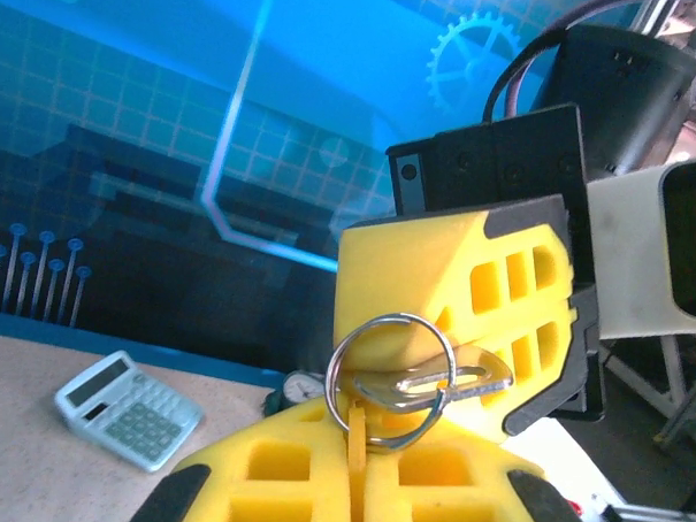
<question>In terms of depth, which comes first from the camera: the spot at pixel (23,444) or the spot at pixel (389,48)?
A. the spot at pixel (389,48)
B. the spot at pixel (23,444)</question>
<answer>B</answer>
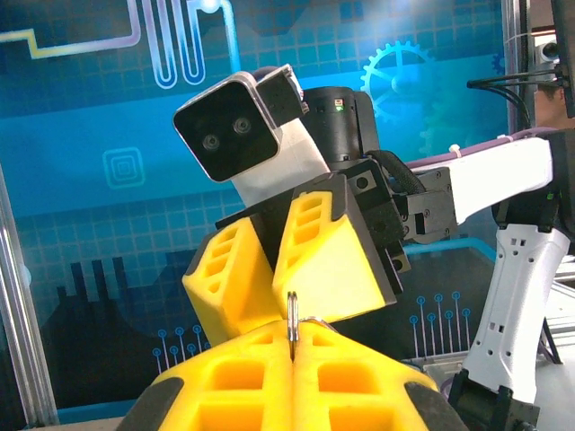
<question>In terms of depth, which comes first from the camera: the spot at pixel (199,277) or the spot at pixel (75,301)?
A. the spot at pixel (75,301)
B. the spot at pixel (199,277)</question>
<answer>B</answer>
